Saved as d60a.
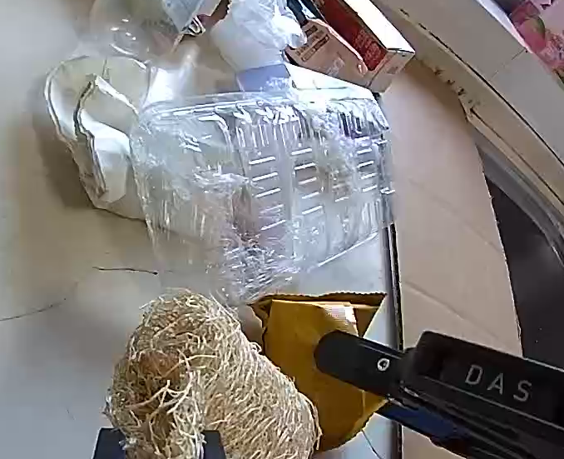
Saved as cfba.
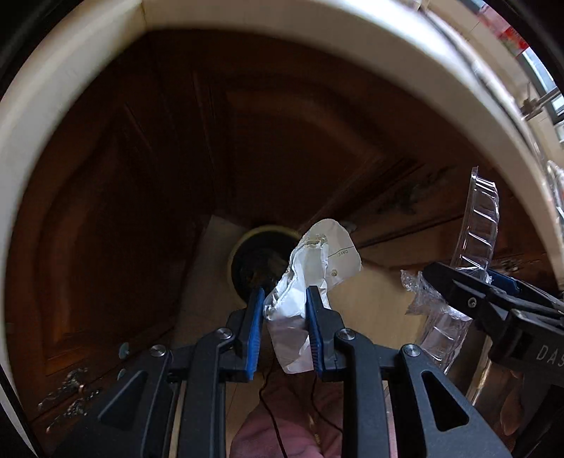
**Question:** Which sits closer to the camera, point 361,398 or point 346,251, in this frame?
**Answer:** point 361,398

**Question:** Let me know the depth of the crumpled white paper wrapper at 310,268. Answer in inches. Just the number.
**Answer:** 5.1

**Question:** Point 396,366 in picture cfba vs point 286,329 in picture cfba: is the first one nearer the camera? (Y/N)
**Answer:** Y

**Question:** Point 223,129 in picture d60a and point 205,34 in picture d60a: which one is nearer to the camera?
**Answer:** point 223,129 in picture d60a

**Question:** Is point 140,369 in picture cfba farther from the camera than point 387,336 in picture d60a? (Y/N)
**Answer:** N

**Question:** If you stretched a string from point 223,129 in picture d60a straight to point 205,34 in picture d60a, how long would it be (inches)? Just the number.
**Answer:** 6.3

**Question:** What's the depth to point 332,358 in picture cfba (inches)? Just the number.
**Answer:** 2.7

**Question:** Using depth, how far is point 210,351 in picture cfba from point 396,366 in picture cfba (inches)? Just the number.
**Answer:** 2.6

